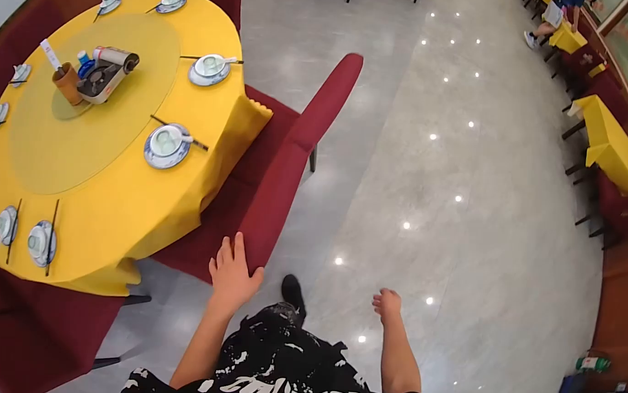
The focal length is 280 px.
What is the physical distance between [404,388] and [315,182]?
131.9 cm

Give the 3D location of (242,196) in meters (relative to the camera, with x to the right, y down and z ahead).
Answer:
(-0.288, -0.002, 1.114)

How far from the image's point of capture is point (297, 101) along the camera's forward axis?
199.0 centimetres

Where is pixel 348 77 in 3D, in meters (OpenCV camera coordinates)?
(0.101, -0.347, 0.775)

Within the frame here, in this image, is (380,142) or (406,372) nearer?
(406,372)

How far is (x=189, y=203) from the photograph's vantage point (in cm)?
78.8

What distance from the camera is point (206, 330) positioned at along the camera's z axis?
1.387ft

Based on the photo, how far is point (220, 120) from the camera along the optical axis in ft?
2.834

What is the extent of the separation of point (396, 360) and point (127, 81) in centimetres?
122.2

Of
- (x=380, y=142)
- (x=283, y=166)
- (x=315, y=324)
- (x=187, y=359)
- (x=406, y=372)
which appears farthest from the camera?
(x=380, y=142)

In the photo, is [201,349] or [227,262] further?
[227,262]

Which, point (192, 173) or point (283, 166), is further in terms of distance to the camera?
point (192, 173)

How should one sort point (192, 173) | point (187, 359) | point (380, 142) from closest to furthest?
point (187, 359) < point (192, 173) < point (380, 142)

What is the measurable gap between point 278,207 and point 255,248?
4.11 inches

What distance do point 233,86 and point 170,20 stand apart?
0.610 m

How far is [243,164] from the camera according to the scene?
1147mm

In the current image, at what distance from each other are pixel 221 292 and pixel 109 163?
0.687 meters

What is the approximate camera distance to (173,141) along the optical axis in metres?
0.784

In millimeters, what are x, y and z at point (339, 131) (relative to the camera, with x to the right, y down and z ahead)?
(164, -424, 1818)

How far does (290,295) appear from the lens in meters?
1.423

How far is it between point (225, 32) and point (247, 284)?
1.004 m

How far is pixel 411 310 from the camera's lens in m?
1.562

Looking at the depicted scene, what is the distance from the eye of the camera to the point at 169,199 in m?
0.752
